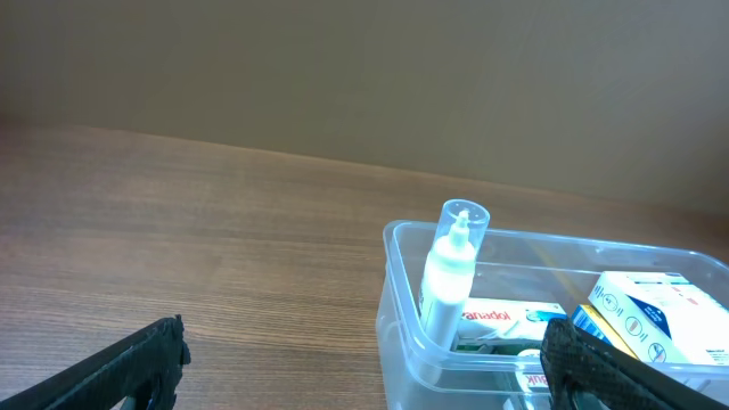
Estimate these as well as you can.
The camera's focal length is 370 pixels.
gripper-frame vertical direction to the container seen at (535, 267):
down
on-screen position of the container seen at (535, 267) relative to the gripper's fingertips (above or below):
above
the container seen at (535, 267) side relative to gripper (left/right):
right
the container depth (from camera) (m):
0.334
